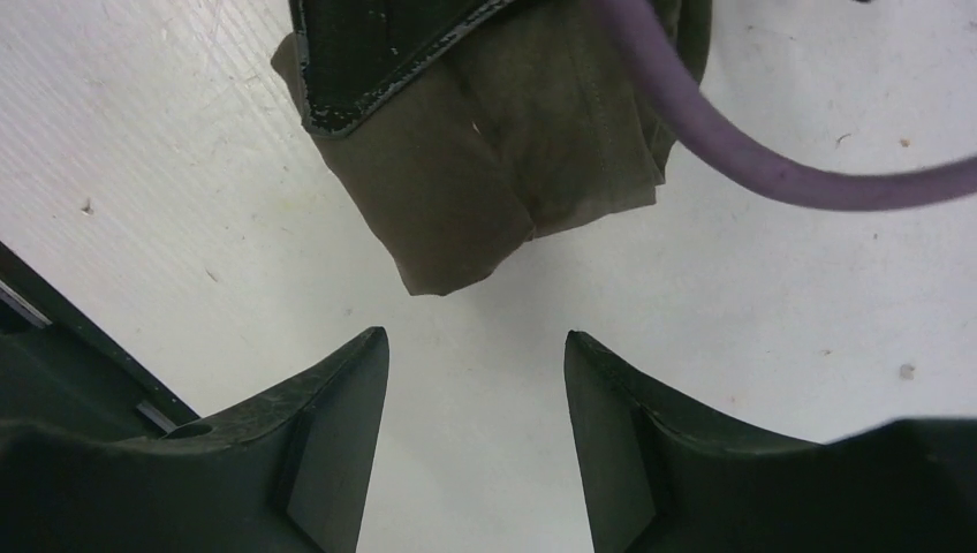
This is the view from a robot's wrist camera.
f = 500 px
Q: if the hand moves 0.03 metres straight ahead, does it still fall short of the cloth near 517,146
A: yes
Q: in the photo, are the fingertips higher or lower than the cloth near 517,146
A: lower
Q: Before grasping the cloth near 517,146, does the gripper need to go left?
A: no
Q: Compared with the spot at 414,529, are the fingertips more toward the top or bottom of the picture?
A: top
